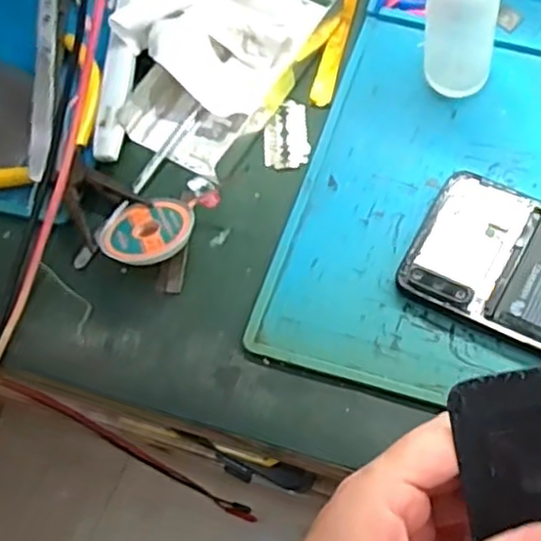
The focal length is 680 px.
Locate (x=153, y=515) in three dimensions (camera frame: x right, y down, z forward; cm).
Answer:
(-17.9, 37.9, 105.6)

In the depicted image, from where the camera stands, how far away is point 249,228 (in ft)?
1.213

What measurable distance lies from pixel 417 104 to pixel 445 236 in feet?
0.276

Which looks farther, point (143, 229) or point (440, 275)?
point (143, 229)

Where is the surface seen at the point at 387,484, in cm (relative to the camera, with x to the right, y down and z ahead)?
(3.8, 7.1, 21.6)

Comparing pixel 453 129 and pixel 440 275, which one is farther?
pixel 453 129

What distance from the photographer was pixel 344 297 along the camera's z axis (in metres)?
0.340

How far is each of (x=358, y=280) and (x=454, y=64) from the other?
0.395 feet

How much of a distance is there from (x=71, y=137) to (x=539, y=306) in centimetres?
24.9

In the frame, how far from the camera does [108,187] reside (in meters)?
0.384

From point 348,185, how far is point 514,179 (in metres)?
0.086

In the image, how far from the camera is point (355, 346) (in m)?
0.328

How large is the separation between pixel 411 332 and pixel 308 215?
8.3 centimetres

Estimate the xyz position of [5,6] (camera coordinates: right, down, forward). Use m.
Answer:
(-0.137, -0.136, 0.445)

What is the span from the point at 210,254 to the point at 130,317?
0.166 ft

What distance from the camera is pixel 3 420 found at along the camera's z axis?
1.156 m

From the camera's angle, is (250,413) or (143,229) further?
(143,229)

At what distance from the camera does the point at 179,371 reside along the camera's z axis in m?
0.343

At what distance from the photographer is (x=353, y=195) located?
366 millimetres

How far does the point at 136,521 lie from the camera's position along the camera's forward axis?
1054 mm

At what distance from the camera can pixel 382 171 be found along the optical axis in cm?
37.0
